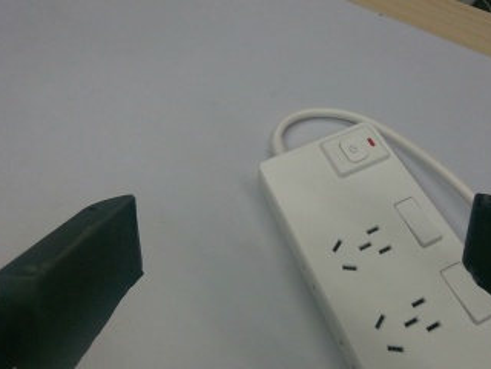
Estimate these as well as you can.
> Vertical direction only, in the image: which way is the square power button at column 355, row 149 from the white power strip, up or down? Return JSON.
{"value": "up"}
> Tell me: right or left, which way does the white power strip have to move to be centred across the width of the photo? Return JSON.
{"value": "left"}
> Is the square power button too wide to go between the gripper's fingers at their full opening of 7.3 centimeters? Return JSON.
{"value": false}
